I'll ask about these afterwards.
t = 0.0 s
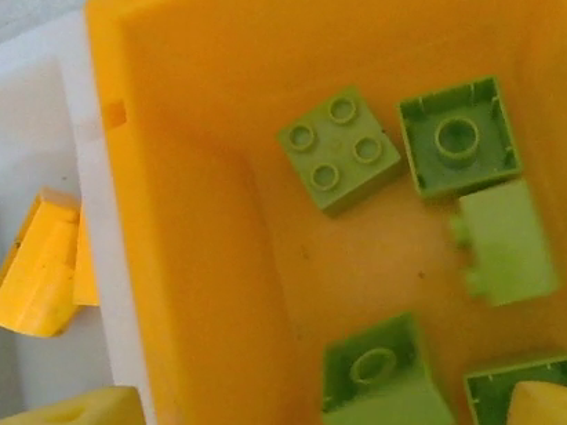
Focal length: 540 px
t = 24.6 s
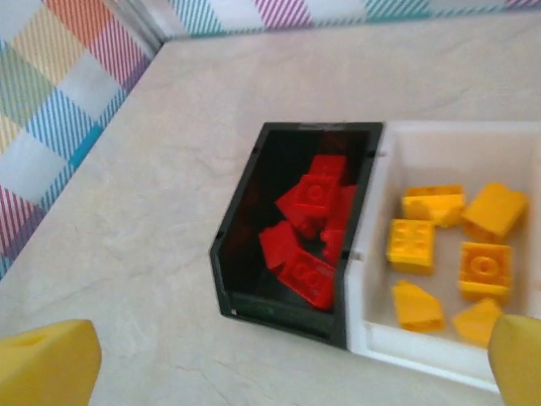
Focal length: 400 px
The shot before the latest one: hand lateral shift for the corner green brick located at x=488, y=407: 0.048 m to the right.
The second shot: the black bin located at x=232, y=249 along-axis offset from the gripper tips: 0.217 m.
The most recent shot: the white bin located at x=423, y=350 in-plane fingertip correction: 0.089 m to the right, 0.141 m down.
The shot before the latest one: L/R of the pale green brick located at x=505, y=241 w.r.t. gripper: Right.
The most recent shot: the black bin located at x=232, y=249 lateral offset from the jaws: 0.050 m to the left.
